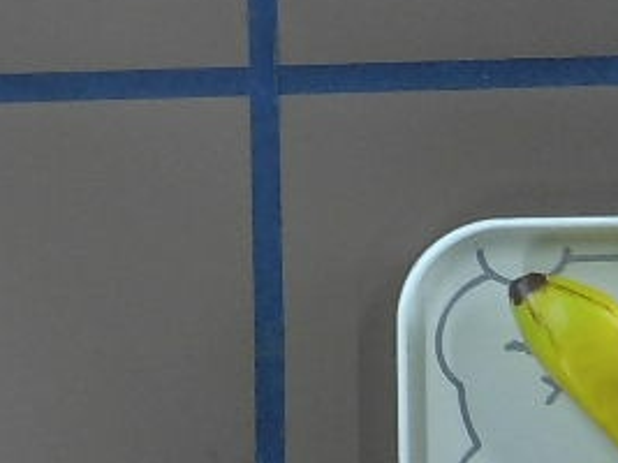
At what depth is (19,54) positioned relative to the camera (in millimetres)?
348

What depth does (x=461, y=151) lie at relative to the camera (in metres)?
0.367

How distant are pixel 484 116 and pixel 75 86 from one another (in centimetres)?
13.8

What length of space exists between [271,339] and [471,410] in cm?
7.1

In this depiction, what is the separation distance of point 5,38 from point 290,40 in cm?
9.5

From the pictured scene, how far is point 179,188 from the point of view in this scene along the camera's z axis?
0.359 m

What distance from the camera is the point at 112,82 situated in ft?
1.156

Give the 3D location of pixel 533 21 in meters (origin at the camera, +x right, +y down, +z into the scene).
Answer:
(0.075, -0.070, 0.365)

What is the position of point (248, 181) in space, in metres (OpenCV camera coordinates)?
(-0.020, -0.017, 0.361)

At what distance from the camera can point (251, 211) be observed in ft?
1.189

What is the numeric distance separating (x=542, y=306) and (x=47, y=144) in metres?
0.167

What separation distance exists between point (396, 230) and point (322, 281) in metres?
0.030

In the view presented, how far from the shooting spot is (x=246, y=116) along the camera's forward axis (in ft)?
1.176

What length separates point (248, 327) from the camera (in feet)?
1.204

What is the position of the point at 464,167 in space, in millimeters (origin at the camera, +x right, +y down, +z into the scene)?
(52, -22, 368)

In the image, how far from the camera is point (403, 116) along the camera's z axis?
1.194 ft

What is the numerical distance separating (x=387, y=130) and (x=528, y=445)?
11.6 cm

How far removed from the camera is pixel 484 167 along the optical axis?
0.369 m

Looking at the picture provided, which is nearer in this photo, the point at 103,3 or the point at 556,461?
the point at 103,3
